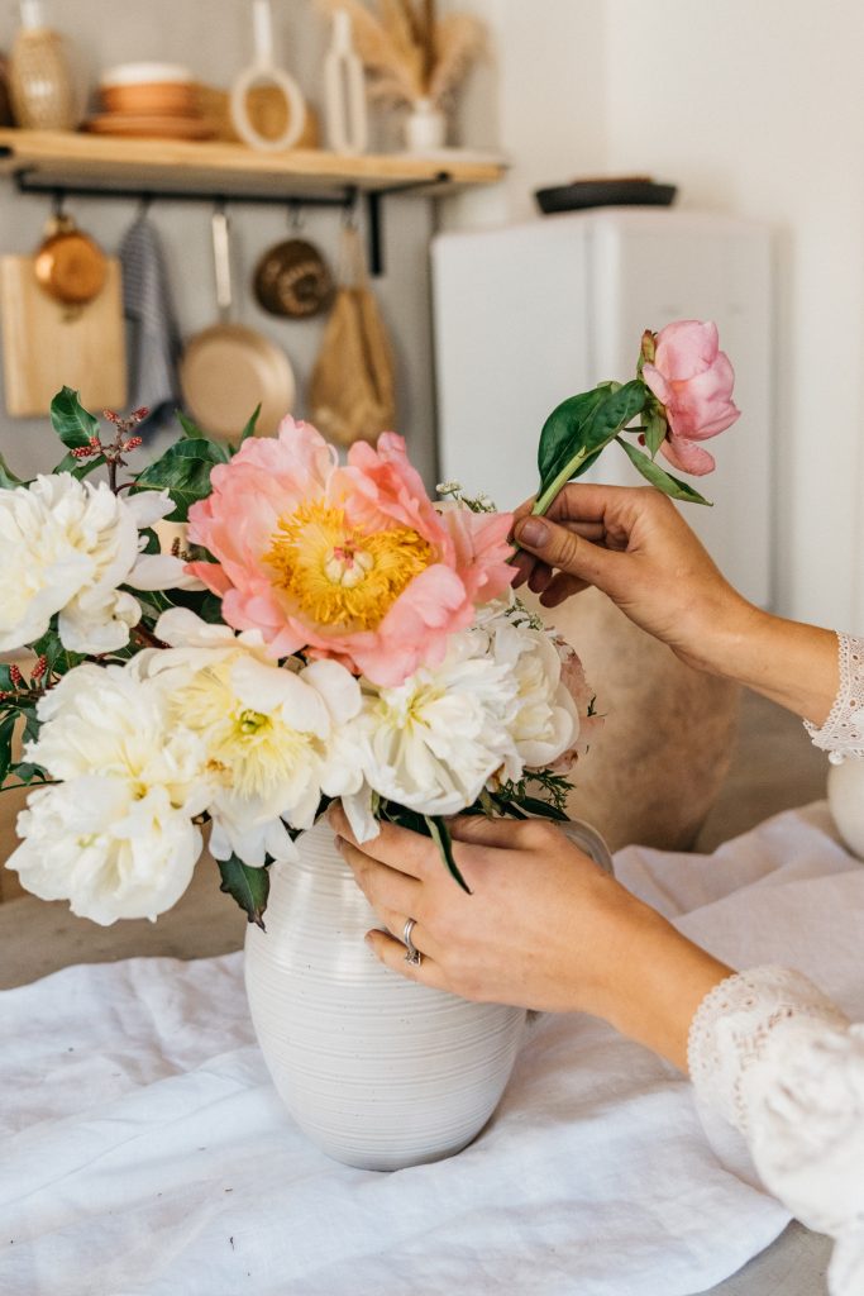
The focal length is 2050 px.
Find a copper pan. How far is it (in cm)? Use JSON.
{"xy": [234, 365], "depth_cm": 375.1}
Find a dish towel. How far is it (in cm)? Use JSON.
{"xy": [149, 325], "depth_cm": 355.3}
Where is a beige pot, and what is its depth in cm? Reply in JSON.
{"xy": [644, 730], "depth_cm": 198.0}
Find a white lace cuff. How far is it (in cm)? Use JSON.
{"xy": [749, 1032], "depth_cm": 145.8}
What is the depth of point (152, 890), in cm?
142.5
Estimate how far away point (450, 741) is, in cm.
144.4
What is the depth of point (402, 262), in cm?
397.9
